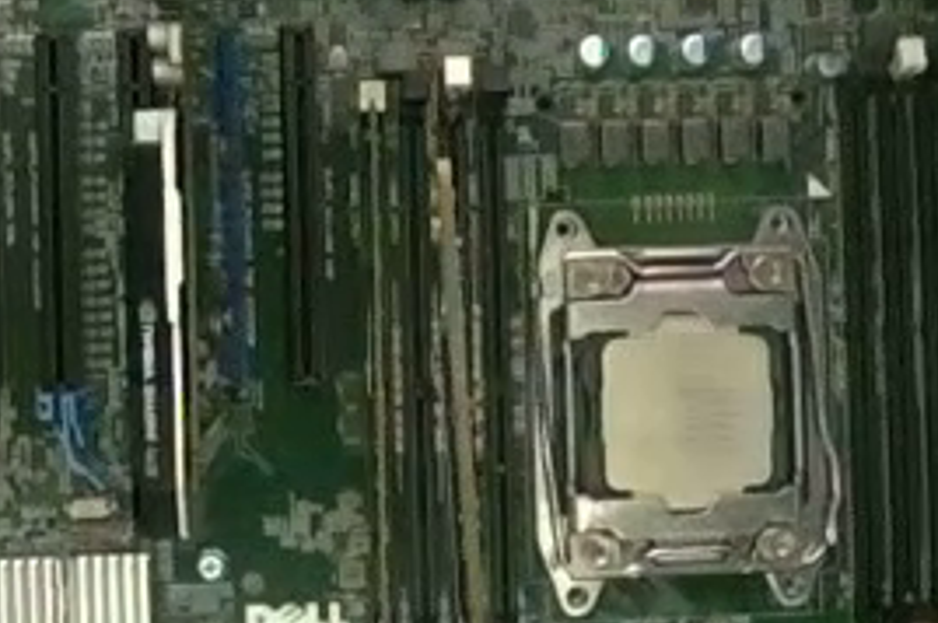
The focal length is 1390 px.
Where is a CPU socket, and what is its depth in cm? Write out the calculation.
Position in the image: (687, 463)
Opposite edges: (683, 251), (689, 573)
Size in the image = √((689 − 683)² + (573 − 251)²) = 322 px
Physical size ≈ 8.2 cm
Depth = focal length × physical size ÷ size in the image = 1390 × 8.2 ÷ 322 = 35.4 cm
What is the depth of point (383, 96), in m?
0.337
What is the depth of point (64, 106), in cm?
35.0
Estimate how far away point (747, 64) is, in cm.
35.5
